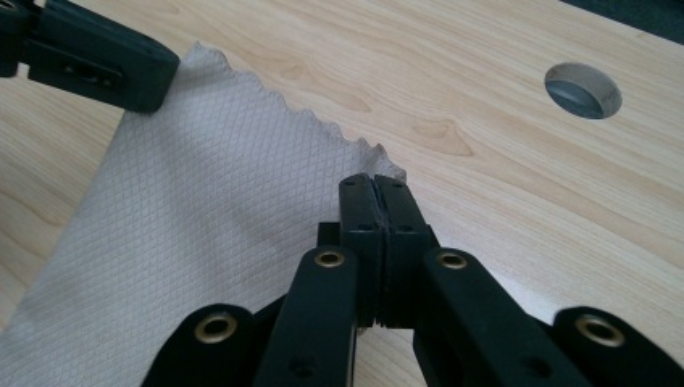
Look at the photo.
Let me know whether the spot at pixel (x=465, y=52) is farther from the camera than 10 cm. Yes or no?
yes

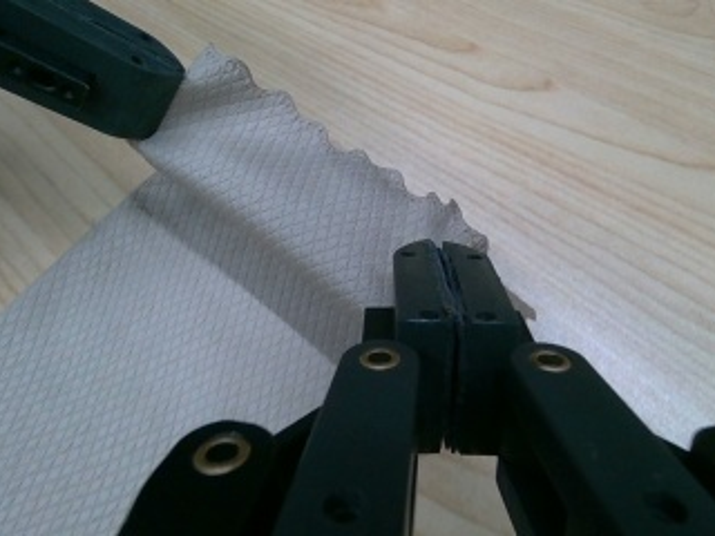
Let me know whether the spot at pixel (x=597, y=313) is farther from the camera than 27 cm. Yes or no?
no

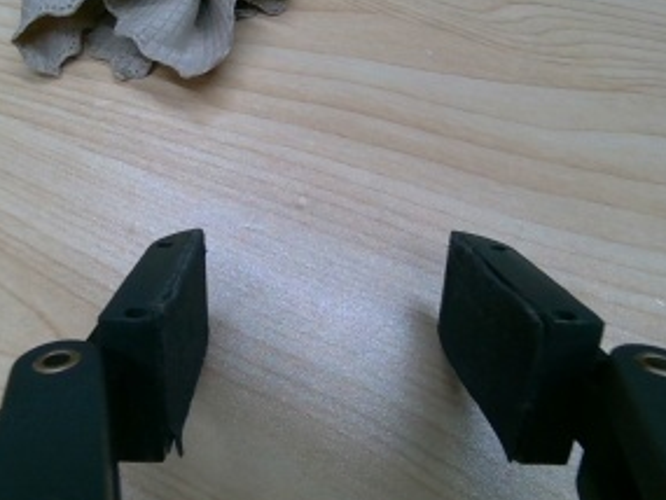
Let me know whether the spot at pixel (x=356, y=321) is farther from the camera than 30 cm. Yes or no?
no

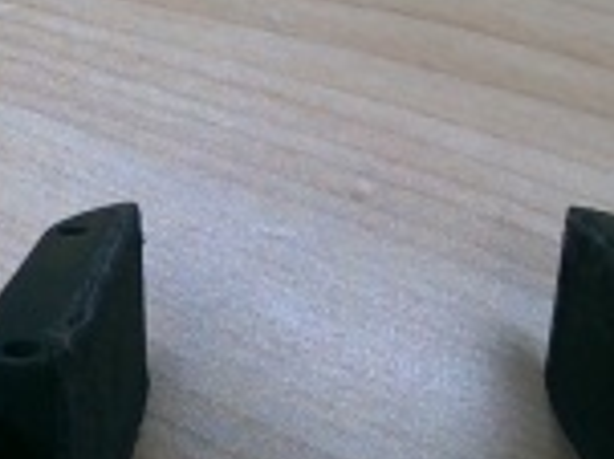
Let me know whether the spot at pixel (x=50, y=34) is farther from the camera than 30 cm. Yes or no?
no

